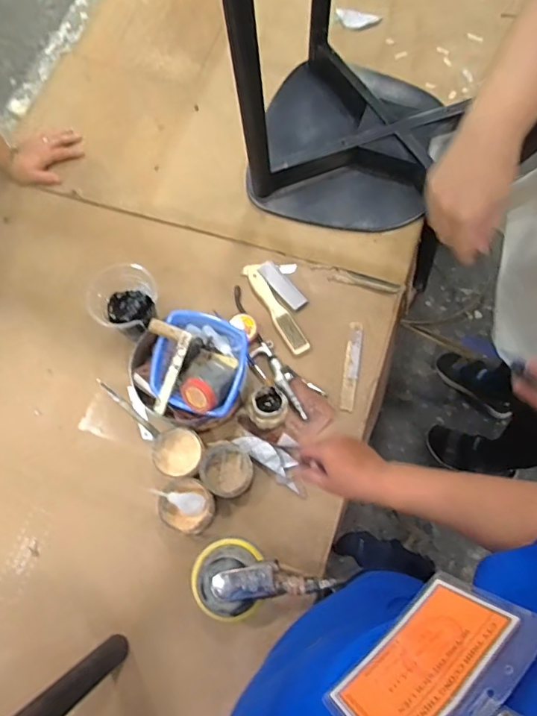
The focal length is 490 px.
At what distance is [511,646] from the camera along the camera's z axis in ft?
0.760

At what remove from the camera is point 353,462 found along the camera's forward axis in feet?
1.965

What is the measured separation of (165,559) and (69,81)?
3.409 ft

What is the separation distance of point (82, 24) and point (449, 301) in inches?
49.91

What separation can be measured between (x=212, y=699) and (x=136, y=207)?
879mm

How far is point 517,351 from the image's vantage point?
74.6 cm

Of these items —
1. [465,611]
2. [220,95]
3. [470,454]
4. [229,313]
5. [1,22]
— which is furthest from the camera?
[1,22]

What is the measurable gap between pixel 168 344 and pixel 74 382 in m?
0.223

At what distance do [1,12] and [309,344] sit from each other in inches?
91.16

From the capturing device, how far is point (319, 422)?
846 mm

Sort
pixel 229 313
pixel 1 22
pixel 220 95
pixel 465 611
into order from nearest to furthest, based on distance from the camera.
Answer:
1. pixel 465 611
2. pixel 229 313
3. pixel 220 95
4. pixel 1 22

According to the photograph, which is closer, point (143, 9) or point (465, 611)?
point (465, 611)

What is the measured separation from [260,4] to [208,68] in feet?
0.846

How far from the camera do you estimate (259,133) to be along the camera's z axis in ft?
2.679

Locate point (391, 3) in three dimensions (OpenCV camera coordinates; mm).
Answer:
(303, -871, 1208)

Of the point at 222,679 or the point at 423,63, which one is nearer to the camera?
the point at 222,679

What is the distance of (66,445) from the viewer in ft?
2.794

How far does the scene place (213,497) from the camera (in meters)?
0.800

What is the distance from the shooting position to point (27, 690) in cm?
74.1

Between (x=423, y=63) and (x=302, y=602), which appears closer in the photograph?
(x=302, y=602)

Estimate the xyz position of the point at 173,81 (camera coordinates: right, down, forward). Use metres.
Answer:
(-0.213, -0.620, 1.104)

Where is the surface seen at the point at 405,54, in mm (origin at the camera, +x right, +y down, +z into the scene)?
(324, -717, 1163)

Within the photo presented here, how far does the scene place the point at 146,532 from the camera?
0.805 metres
